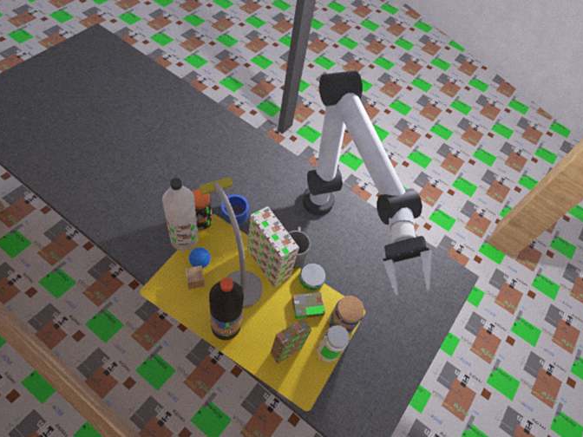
depth of the box at x=271, y=246 (feet): 4.1
the bottle at x=180, y=216 camera distance (feet): 4.1
measured depth of the cube at x=194, y=277 (feet): 4.3
the surface at x=296, y=301 distance from viewpoint (feet): 4.4
d(the box at x=271, y=246, the cube at x=194, y=277) (feet): 0.9
farther from camera (the surface at x=306, y=335 vs the surface at x=216, y=276): surface at x=216, y=276
